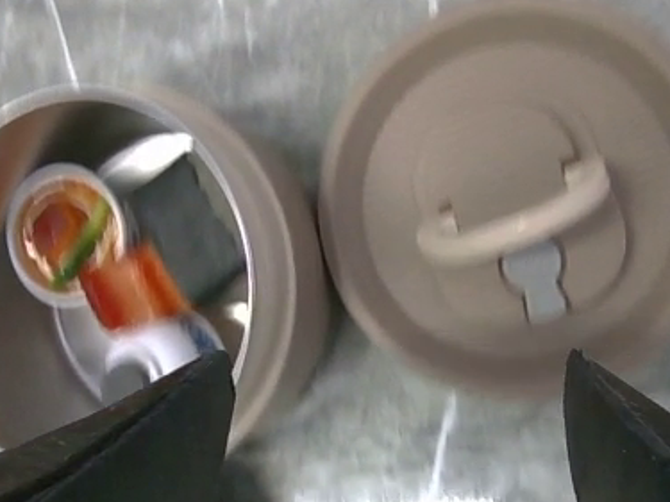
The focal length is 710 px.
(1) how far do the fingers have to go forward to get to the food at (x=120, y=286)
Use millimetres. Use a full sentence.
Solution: The along-axis distance from the fingertips to the food at (x=120, y=286) works out to 49 millimetres.
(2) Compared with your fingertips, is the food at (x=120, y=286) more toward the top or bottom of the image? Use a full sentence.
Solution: The food at (x=120, y=286) is nearer the top of the image than the fingertips.
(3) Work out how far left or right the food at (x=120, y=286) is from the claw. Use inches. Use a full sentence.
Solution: The TCP must translate sideways to align with the food at (x=120, y=286), by 3 inches left.
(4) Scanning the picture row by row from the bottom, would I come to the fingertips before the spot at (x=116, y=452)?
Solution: No.
